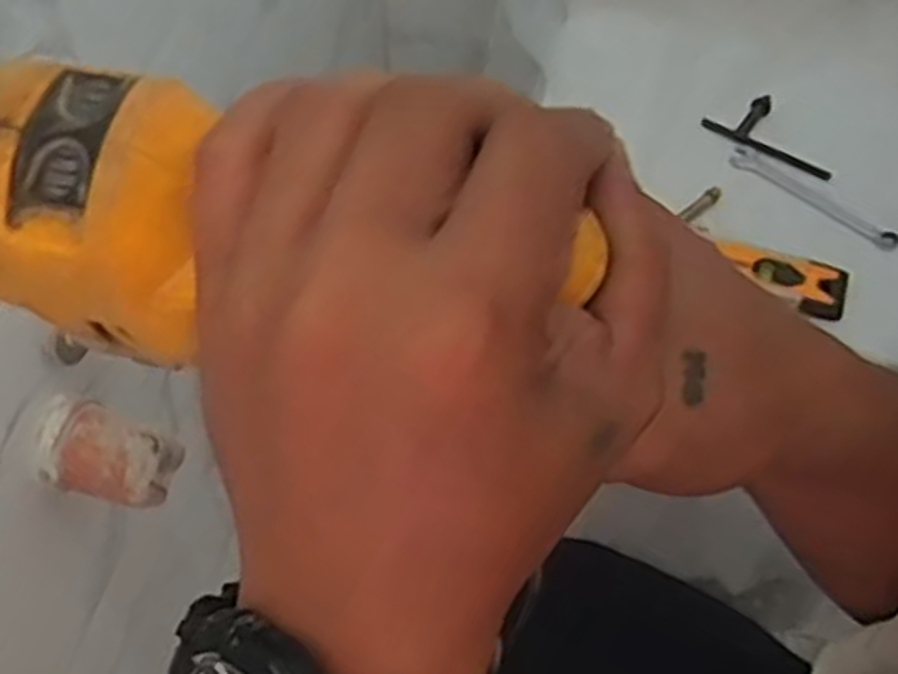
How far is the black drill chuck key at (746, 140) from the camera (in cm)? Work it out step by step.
Edge pixels: (701, 119), (832, 176)
True span ≈ 11.6 cm
Span in the image = √((832 − 701)² + (176 − 119)²) = 143 px
Focal length ≈ 990 px
Distance from the camera = focal length × true span / span in the image = 990 × 11.6 / 143 = 80.3 cm
